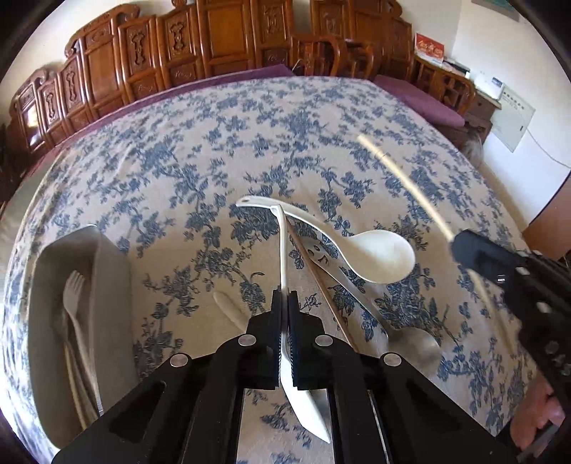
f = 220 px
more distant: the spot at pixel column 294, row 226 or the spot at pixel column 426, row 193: The spot at pixel column 426, row 193.
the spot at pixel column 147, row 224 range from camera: 207 mm.
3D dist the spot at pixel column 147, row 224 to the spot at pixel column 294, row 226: 162 mm.
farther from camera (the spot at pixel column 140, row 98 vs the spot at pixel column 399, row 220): The spot at pixel column 140, row 98.
